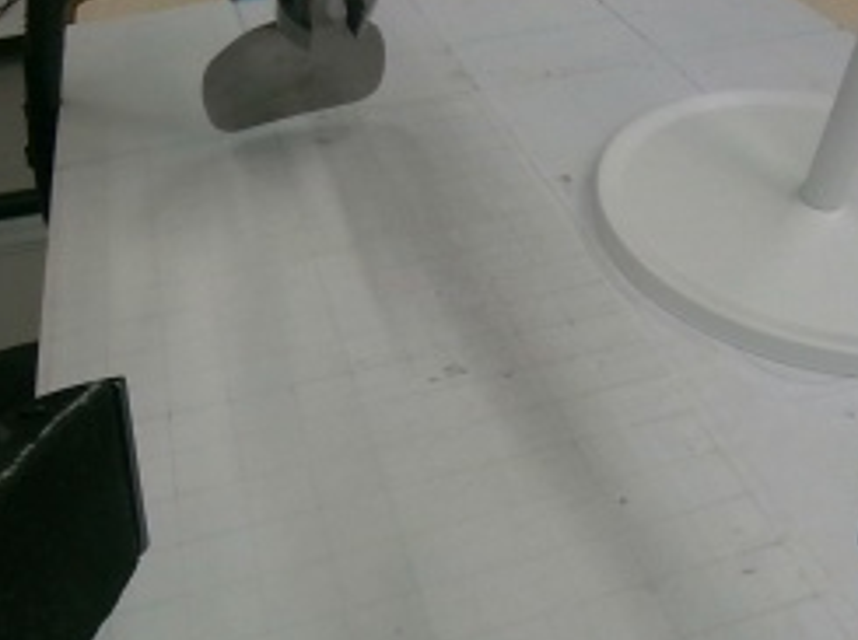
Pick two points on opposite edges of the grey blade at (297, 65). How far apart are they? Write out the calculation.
Real size ~ 9.0 cm
Opposite edges: (205, 89), (381, 45)
Apparent size = sqrt((381 - 205)**2 + (89 - 45)**2) = 181 px
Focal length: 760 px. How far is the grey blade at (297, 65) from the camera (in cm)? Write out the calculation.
Distance from the camera = focal length * real size / apparent size = 760 * 9.0 / 181 = 37.8 cm
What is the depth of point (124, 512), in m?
0.09
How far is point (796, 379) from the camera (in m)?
0.29
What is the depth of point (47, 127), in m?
0.48
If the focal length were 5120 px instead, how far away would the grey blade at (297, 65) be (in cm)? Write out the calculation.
Distance from the camera = focal length * real size / apparent size = 5120 * 9.0 / 181 = 254.6 cm
